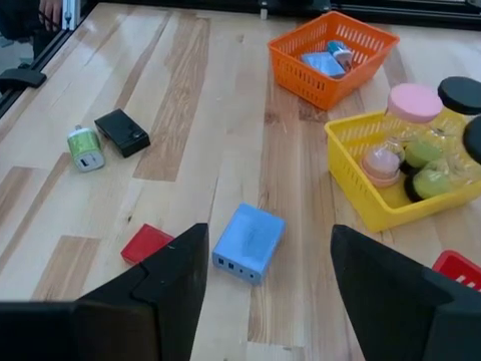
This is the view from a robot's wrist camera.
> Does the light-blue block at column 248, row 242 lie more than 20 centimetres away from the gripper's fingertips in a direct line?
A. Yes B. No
B
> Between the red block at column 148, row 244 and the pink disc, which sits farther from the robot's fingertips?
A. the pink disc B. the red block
A
